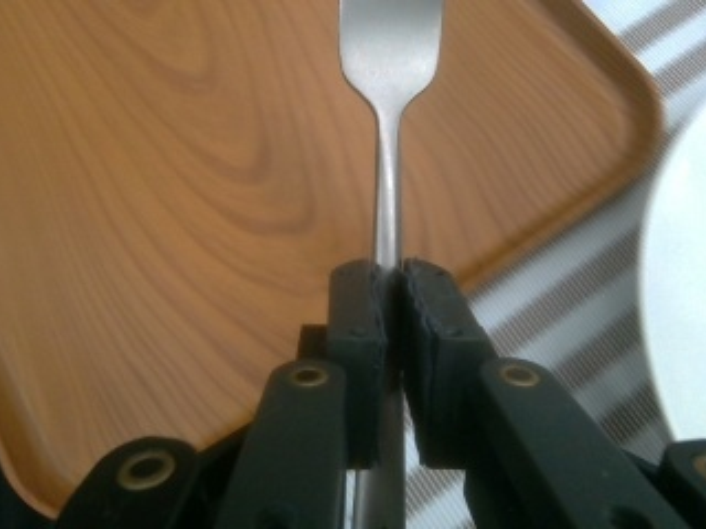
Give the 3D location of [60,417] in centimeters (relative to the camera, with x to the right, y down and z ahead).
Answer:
(-10.0, 5.3, 16.1)

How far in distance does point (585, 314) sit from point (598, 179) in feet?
0.169

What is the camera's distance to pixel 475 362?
73 mm

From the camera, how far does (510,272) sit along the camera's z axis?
176 millimetres

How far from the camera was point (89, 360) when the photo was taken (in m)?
0.166

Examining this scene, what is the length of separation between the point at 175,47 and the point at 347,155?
0.282ft

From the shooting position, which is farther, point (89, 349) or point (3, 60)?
point (3, 60)

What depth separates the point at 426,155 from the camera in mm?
184

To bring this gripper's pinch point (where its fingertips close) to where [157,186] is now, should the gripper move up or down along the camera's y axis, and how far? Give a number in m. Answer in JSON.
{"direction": "up", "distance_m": 0.036}

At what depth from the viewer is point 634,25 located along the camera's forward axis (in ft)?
0.676

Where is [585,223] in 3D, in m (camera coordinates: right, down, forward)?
(0.087, -0.015, 0.180)

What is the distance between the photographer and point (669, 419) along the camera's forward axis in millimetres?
135

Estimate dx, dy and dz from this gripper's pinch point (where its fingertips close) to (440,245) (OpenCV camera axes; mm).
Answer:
(25, -13, 63)

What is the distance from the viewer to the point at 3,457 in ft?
0.496

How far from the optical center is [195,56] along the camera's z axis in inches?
7.63

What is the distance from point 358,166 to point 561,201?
77 millimetres

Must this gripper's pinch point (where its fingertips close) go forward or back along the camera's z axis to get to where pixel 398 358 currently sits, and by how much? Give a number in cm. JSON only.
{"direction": "back", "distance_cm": 2.1}

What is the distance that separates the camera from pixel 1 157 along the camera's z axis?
0.183 meters

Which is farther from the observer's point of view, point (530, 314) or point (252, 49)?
point (252, 49)

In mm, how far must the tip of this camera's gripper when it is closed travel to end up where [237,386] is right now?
78

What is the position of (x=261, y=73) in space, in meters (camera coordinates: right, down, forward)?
(-0.037, -0.077, 0.192)

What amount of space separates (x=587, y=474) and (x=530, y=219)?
13.9 centimetres

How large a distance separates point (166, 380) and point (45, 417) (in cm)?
4.3

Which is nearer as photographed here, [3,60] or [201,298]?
[201,298]
